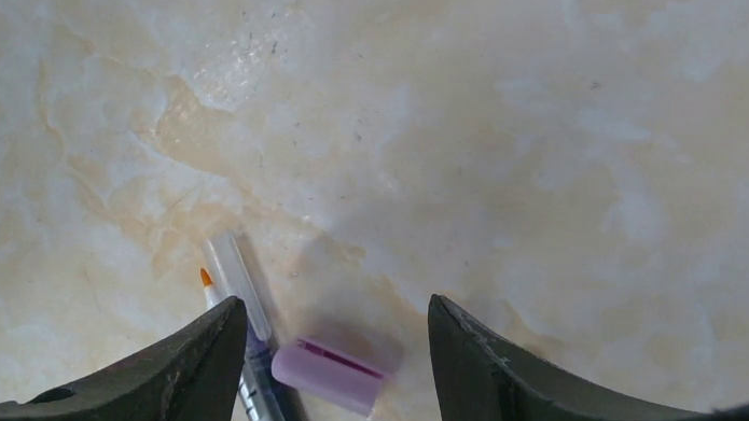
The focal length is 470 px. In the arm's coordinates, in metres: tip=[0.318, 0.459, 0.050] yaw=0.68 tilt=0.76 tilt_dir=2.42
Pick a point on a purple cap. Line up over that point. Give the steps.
Purple cap: pixel (313, 367)
Where the gripper would land: (351, 284)
Offset right in the picture ≈ -0.011 m
Offset up in the picture ≈ -0.027 m
Picture right, in the arm's axes = (cos(yaw), sin(yaw)) = (cos(0.68), sin(0.68)) = (0.778, 0.629)
Picture up, in the arm's axes = (-sin(yaw), cos(yaw)) = (-0.629, 0.778)
Move = offset right × picture right + offset up × picture up = -0.011 × (0.778, 0.629) + (-0.027) × (-0.629, 0.778) = (0.008, -0.028) m
Target = tip + move = (0.318, 0.459) + (0.008, -0.028) = (0.326, 0.431) m
Distance to move = √(0.008² + (-0.028)²) = 0.029 m
Lined up already (within 0.02 m)? 0.029 ≥ 0.02, so no
